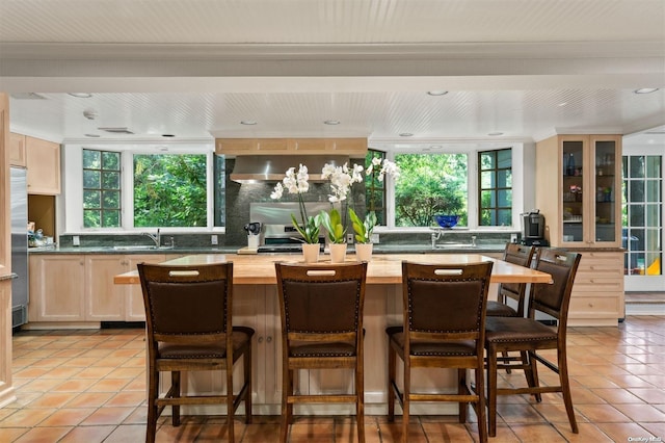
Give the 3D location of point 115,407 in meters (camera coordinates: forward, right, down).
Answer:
(2.69, -1.40, 1.20)

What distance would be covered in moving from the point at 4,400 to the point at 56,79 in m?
2.09

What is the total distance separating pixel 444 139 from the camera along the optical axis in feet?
17.3

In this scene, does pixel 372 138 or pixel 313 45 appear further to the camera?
pixel 372 138

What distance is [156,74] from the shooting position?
2.51 meters

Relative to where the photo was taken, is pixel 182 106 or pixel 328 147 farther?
pixel 328 147

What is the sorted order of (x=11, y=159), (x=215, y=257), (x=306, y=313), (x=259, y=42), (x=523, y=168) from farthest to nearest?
(x=523, y=168), (x=11, y=159), (x=215, y=257), (x=259, y=42), (x=306, y=313)

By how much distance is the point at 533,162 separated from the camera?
17.3 ft

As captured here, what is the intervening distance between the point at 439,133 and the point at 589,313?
8.55ft

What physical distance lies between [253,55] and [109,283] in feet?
10.8

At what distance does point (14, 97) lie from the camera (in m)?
3.32

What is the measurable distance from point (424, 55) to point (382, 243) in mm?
3194

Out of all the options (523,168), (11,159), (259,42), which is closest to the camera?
(259,42)

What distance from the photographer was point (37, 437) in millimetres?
2318

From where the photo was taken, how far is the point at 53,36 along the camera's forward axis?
2.32 m

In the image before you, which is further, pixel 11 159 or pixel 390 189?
pixel 390 189

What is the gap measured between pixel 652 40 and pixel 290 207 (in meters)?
3.87

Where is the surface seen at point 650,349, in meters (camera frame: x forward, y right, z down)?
(3.76, 2.88, 1.16)

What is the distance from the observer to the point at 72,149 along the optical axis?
5.14m

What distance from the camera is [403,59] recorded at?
99.1 inches

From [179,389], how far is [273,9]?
7.00 feet

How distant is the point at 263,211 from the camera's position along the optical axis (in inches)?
209

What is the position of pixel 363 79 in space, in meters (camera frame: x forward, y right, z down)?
(2.55, 0.19, -0.87)
